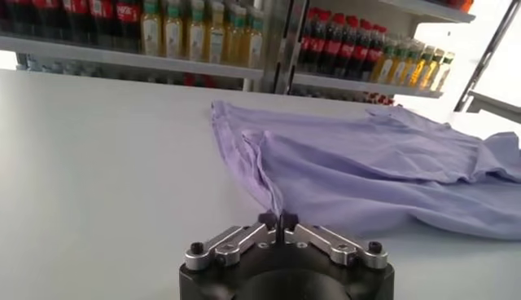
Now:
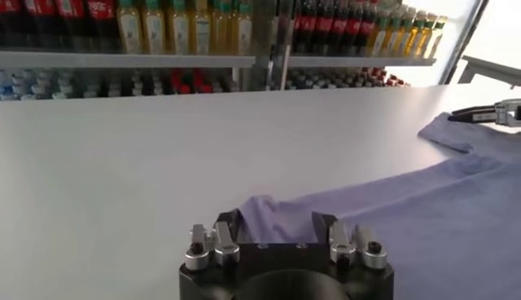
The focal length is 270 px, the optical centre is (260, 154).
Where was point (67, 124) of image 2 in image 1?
[73, 94]
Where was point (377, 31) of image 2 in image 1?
[384, 59]
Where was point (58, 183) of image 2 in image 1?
[53, 132]
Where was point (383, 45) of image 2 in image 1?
[390, 73]
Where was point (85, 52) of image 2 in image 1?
[108, 49]
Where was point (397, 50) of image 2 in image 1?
[404, 79]
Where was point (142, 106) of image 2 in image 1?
[142, 90]
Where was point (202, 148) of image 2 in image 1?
[183, 126]
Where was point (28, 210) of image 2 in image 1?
[23, 146]
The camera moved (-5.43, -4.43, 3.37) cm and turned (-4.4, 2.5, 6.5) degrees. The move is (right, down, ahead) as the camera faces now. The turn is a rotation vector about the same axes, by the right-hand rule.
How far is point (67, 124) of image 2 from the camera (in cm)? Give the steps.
Same point in image 1: (73, 94)
Lens distortion: small
Without the rotation = (73, 94) rotated by (4.4, -2.5, -6.5) degrees = (44, 93)
Parallax in y = 93 − 124 = -31 px
Pixels from centre = 93 − 154 = -61 px
Depth = (focal length × move down − pixels from centre × move ahead) ÷ parallax = (270 × (-4.43) − (-61) × 3.37) ÷ (-31) = (-1196.1 − (-205.57)) ÷ (-31) = -990.53 ÷ (-31) = 32.0 cm
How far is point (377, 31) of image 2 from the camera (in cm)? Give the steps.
Same point in image 1: (384, 59)
Lens distortion: small
Without the rotation = (384, 59) rotated by (4.4, -2.5, -6.5) degrees = (361, 24)
Parallax in x = 361 − 377 = -16 px
Pixels from centre = 361 − 260 = 101 px
Depth = (focal length × move right − pixels from centre × move ahead) ÷ parallax = (270 × (-5.43) − 101 × 3.37) ÷ (-16) = (-1466.1 − 340.37) ÷ (-16) = -1806.47 ÷ (-16) = 112.9 cm
